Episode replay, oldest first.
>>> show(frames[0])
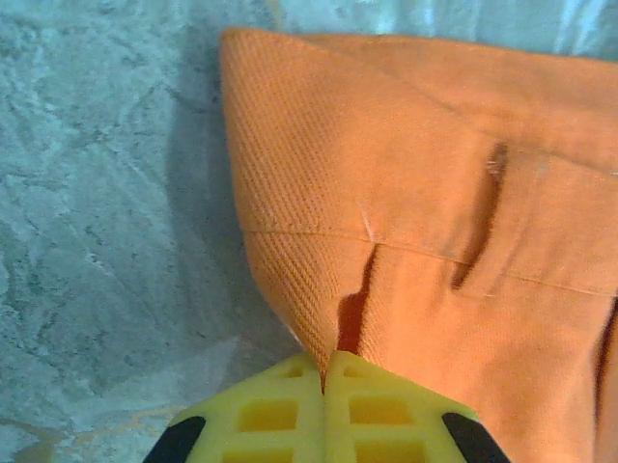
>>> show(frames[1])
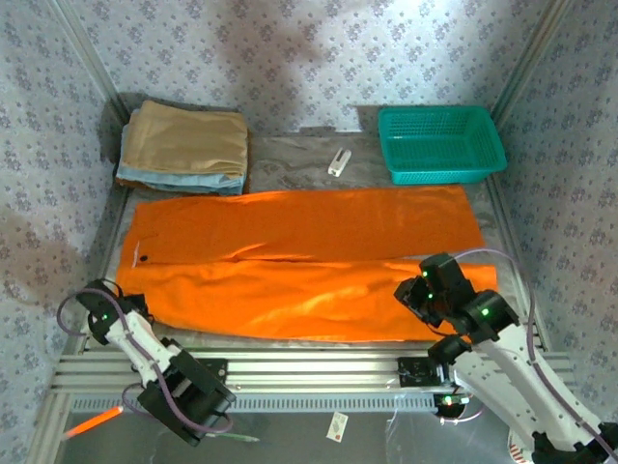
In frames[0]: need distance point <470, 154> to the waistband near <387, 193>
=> 3.2 cm
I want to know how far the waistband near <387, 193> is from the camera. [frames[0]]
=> 10.3 cm
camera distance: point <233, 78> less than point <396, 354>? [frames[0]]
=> yep
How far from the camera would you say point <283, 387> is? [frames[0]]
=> 7.3 cm
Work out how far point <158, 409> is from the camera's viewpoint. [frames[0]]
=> 10.1 cm
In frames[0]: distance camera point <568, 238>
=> 12.7 cm
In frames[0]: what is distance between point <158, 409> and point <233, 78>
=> 8.8 cm
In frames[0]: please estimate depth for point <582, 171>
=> 12.5 cm
